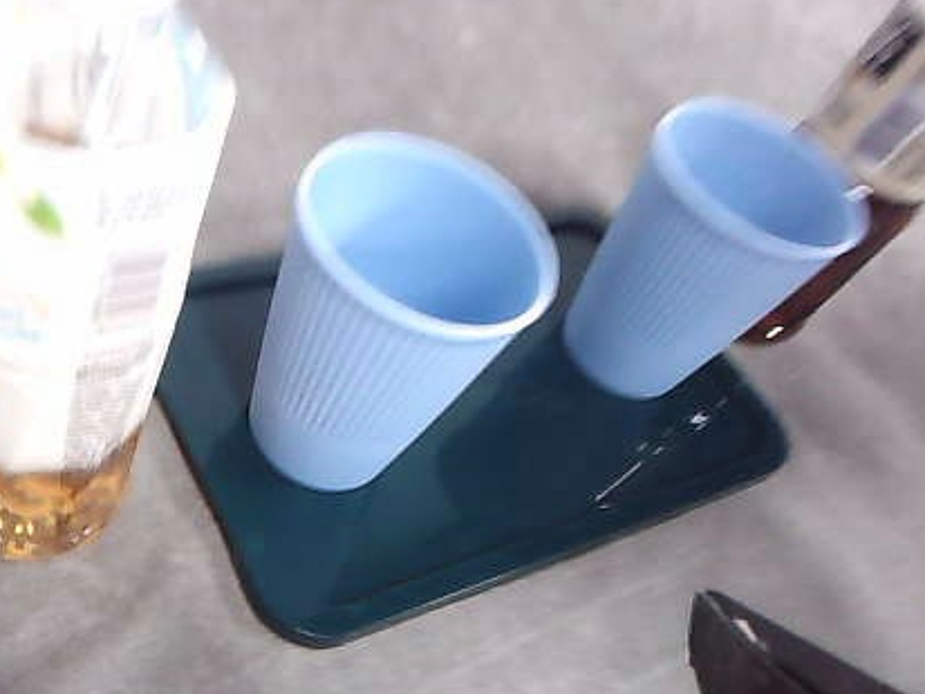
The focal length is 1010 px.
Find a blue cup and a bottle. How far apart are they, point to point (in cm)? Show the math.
Blue cup: at (422, 260), depth ≈ 35.2 cm
Bottle: at (79, 92), depth ≈ 20.8 cm
Offset across the image ≈ 8.6 cm
Depth offset = 35.2 − 20.8 = 14.4 cm
Straight-line distance = √(offset across the image² + depth offset²) = √(8.6² + 14.4²) = 16.8 cm
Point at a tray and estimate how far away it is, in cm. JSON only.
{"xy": [540, 466], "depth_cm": 40.5}
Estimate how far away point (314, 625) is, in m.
0.331
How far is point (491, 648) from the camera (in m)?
0.354
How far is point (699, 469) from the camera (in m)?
0.431
